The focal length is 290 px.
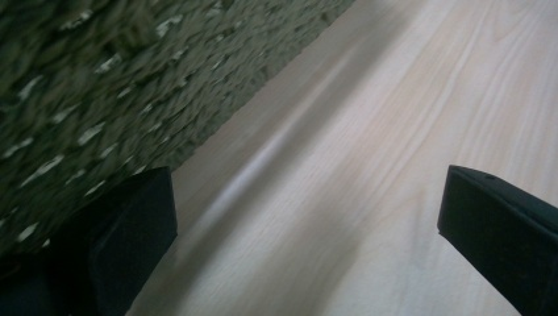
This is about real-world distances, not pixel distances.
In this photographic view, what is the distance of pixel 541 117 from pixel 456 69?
0.058 metres

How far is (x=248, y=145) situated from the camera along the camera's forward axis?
12.6cm

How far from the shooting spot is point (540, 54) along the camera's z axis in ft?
0.645

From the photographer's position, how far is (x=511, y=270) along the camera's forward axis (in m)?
0.069

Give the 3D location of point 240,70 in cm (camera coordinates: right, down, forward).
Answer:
(-1.5, -3.3, 10.9)

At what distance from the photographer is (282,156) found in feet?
0.419

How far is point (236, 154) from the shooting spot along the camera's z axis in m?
0.124

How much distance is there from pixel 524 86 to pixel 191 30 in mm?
208

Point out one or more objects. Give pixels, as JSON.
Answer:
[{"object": "basket wall", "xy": [99, 84]}]

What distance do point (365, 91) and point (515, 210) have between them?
9.7 centimetres

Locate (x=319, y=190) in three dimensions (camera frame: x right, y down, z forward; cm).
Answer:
(1.7, 1.4, 12.5)

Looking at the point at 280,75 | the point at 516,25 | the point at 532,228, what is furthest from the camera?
the point at 516,25

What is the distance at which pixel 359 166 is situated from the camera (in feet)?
0.437

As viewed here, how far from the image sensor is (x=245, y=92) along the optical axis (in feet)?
0.415

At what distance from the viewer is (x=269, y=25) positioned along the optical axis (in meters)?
0.106

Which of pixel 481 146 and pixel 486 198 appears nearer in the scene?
pixel 486 198

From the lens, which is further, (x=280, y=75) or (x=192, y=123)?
(x=280, y=75)

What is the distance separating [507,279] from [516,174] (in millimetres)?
107
